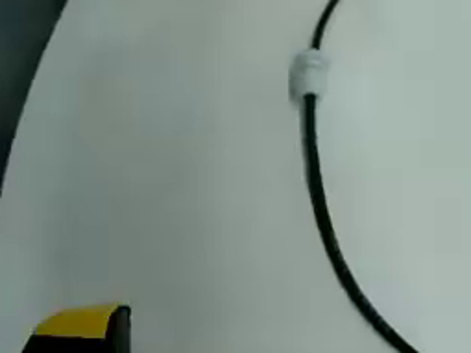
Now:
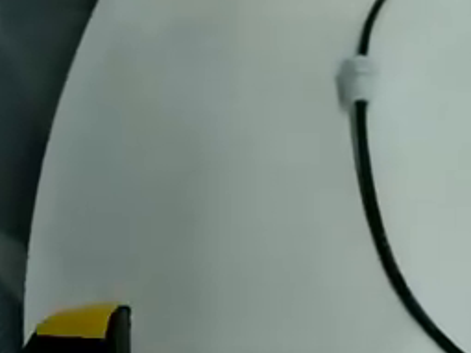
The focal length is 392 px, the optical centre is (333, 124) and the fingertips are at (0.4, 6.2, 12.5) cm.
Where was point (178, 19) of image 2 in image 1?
[143, 25]
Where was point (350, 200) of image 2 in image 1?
[298, 195]
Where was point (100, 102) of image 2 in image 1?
[65, 107]
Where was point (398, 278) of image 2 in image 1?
[348, 278]
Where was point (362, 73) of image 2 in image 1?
[313, 65]
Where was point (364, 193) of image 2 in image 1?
[312, 188]
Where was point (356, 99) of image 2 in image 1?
[306, 93]
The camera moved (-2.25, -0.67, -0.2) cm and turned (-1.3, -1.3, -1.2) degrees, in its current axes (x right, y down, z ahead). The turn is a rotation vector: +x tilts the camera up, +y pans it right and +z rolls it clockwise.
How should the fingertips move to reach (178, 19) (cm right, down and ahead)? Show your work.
Same point in image 1: (143, 25)
Lens distortion: too large to triangulate
Estimated depth ≈ 27.8 cm
Right of the camera ≈ -12.0 cm
Down from the camera ≈ -8.1 cm
From the fingertips = (right, down, depth) − fingertips = (-12.0, -8.1, 27.8) − (0.4, 6.2, 12.5) = (-12.4, -14.3, 15.3) cm
Is that point where the fingertips would close? no
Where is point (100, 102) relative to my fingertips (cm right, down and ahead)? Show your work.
Same point in image 1: (65, 107)
Lens distortion: too large to triangulate
Estimated depth ≈ 23.5 cm
Right of the camera ≈ -16.0 cm
Down from the camera ≈ -1.5 cm
From the fingertips = (right, down, depth) − fingertips = (-16.0, -1.5, 23.5) − (0.4, 6.2, 12.5) = (-16.4, -7.7, 11.0) cm
Is that point where the fingertips would close? no
